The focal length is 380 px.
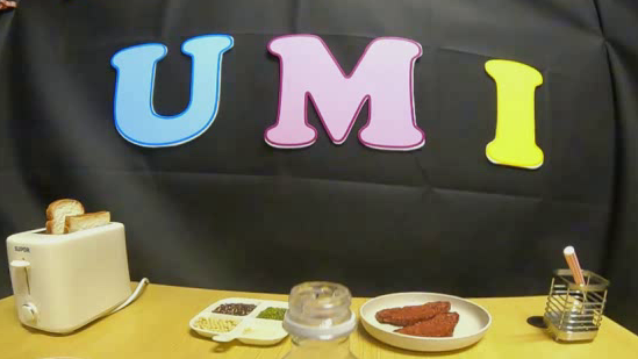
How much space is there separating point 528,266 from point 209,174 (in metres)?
0.75

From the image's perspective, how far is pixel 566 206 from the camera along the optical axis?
751 mm

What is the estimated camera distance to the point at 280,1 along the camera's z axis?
821mm

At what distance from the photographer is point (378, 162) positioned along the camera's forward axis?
2.568ft

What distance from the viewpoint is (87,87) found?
0.84 m

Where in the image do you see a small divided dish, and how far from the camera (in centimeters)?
(243, 321), 46.7 centimeters

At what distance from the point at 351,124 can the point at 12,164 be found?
3.149 feet

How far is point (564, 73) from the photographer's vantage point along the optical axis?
77.1 cm

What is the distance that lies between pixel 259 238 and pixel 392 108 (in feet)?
1.39

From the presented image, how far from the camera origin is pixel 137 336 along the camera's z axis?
0.46 metres

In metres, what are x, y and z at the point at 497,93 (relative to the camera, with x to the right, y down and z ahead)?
(0.397, -0.236, 0.776)

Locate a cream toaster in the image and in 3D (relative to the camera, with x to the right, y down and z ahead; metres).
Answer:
(69, 274), at (-0.372, 0.145, 0.460)

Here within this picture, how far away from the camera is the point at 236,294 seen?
0.65 m

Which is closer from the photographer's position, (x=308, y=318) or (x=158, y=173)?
(x=308, y=318)

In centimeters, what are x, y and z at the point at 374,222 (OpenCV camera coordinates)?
(11.5, 10.0, 77.6)

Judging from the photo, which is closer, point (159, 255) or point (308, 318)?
point (308, 318)

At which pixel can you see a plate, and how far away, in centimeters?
[427,322], 47.8 centimeters

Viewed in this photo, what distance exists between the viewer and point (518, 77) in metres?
0.78

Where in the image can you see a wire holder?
[574,303]

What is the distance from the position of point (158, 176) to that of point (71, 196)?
27.3 centimetres
